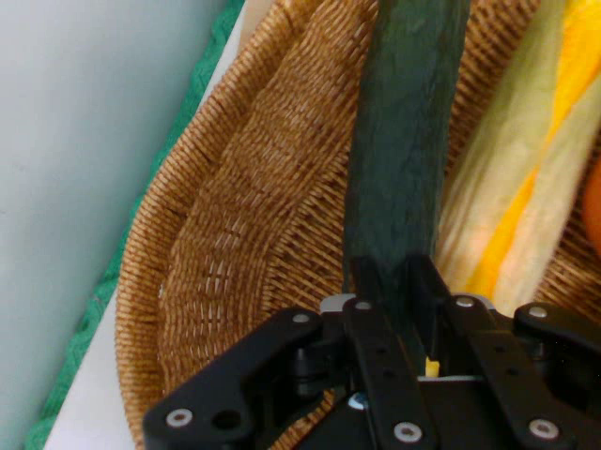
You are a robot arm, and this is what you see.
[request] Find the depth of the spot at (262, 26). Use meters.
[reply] It's about 0.236 m away.
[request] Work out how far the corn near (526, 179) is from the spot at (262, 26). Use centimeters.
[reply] Roughly 12.5 cm in a straight line.
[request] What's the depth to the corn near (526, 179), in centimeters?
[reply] 23.1 cm or so.
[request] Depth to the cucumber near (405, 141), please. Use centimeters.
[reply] Somewhere near 19.4 cm.
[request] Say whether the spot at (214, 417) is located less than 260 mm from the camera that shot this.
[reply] Yes.
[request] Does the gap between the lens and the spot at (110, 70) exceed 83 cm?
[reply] No.
